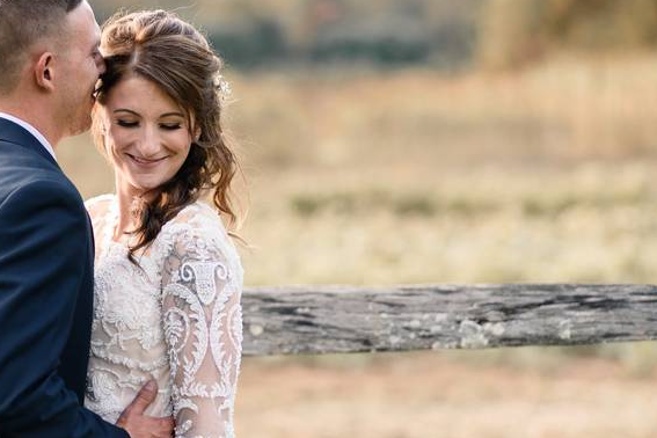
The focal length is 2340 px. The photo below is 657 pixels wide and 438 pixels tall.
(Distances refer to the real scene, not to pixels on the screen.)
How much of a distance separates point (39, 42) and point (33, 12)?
0.07 m

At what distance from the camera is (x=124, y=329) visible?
568 centimetres

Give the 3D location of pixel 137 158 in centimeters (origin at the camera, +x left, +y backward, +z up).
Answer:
(49, -603, 16)

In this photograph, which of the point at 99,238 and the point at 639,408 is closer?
the point at 99,238

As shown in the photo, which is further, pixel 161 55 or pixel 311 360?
pixel 311 360

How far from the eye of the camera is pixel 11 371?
4.87m

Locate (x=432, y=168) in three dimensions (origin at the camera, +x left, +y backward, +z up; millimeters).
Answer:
(-2470, -55517, 1194)

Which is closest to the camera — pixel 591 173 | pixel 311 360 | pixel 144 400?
pixel 144 400

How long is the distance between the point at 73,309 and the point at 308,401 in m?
16.1

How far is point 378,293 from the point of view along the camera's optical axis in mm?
8125

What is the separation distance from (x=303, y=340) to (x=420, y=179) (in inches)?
1594

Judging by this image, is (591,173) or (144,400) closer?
(144,400)

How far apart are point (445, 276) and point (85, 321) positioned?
22.0 m

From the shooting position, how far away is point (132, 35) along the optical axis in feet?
19.7

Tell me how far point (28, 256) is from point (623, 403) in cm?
1535

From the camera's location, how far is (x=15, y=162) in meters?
5.31

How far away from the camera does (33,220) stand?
5032 mm

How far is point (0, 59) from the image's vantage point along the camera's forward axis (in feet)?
18.1

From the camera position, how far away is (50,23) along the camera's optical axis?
5534 millimetres

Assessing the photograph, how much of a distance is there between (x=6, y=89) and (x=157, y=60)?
535 mm

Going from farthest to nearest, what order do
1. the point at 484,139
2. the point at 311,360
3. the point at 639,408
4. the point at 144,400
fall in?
1. the point at 484,139
2. the point at 311,360
3. the point at 639,408
4. the point at 144,400

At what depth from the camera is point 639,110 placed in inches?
2128

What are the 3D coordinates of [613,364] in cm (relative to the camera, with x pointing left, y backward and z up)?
(-276, -2271, -141)
